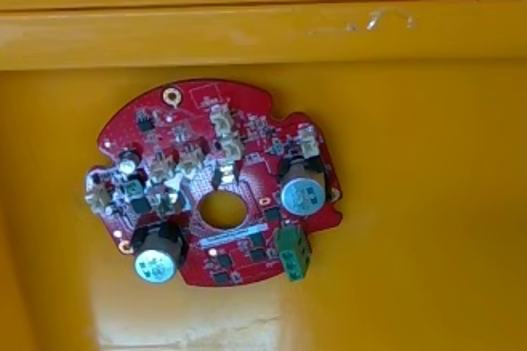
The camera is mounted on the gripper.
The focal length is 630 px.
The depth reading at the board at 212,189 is 236 mm.
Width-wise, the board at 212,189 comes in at 96 mm.
